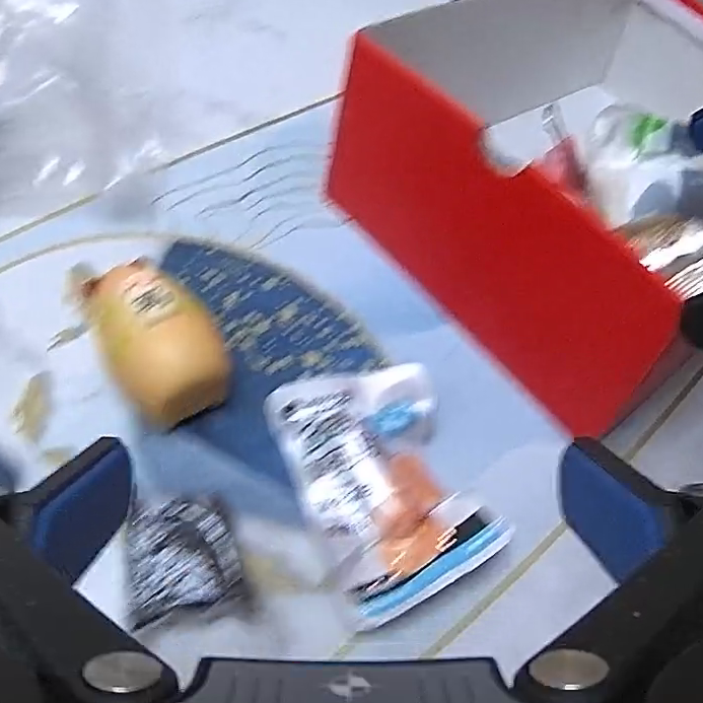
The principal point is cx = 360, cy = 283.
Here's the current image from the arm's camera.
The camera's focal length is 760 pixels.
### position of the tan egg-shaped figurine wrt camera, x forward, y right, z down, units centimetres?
(29.3, -7.4, 3.0)

